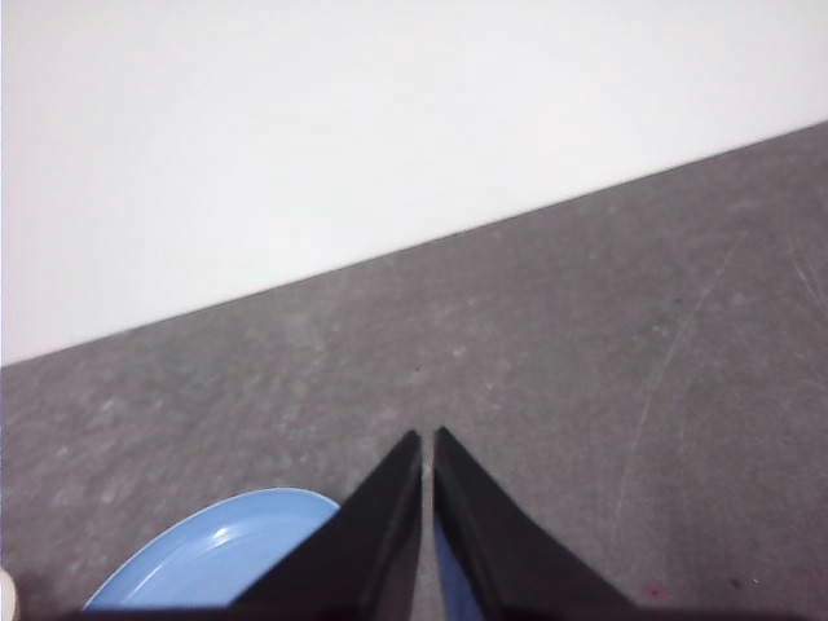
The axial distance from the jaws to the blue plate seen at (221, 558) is 20.3 centimetres.
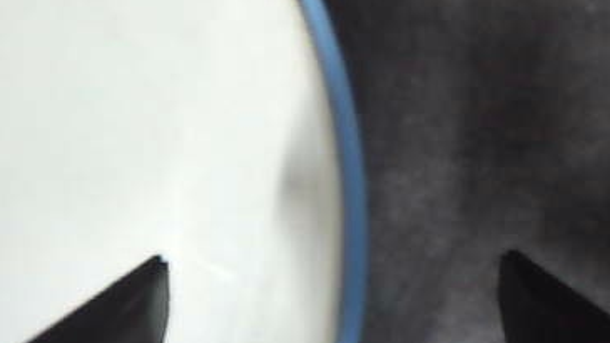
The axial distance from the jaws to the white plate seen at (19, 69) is 5.0 centimetres.
